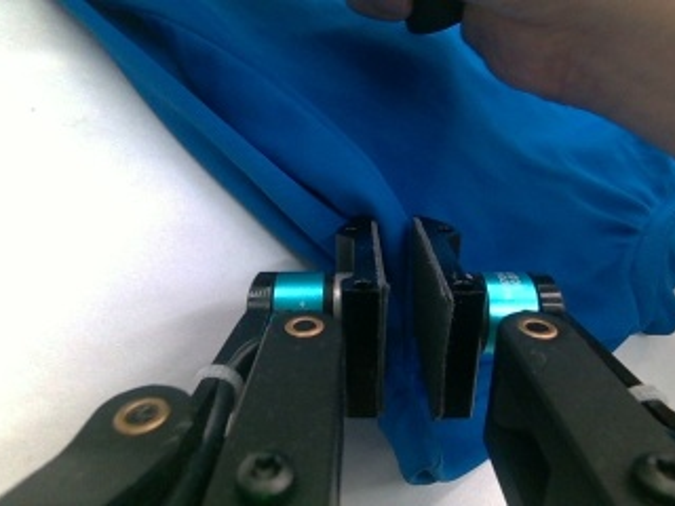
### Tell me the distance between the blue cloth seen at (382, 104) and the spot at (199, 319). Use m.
0.097

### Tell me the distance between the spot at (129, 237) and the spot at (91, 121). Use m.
0.036

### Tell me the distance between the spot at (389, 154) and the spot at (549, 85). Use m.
0.052

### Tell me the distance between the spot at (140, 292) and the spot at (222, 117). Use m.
0.051

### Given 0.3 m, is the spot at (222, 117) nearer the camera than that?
yes

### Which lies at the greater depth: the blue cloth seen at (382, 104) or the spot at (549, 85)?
blue cloth seen at (382, 104)

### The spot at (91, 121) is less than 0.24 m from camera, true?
yes

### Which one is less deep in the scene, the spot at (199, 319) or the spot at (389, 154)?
spot at (199, 319)

